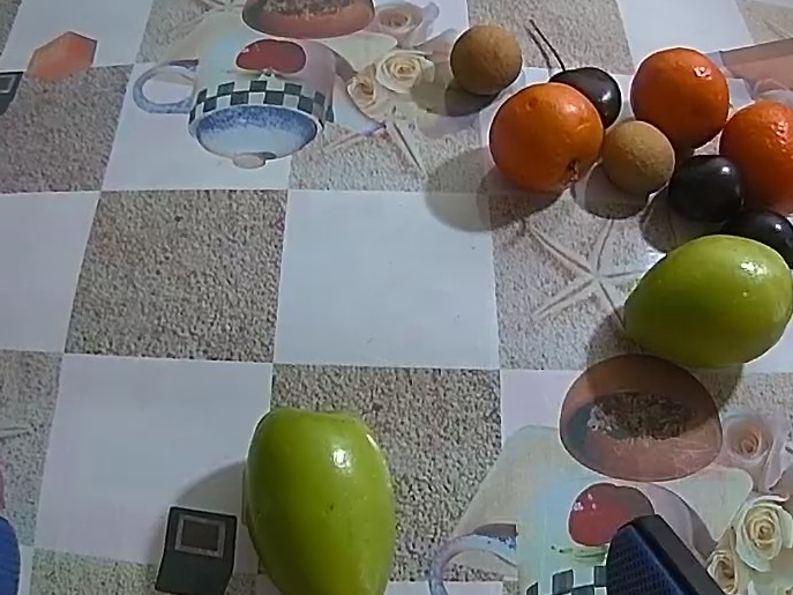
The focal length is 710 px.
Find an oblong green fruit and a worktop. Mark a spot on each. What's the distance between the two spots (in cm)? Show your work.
Oblong green fruit: at (320, 517), depth ≈ 15.8 cm
Worktop: at (180, 246), depth ≈ 23.0 cm
Gap across the image ≈ 8.1 cm
Depth gap = 23.0 − 15.8 = 7.2 cm
Straight-line distance = √(gap across the image² + depth gap²) = √(8.1² + 7.2²) = 10.8 cm
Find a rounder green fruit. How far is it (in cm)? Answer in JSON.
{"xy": [711, 297], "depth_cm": 17.7}
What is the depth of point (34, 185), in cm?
24.7
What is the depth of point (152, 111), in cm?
25.6
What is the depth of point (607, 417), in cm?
19.5
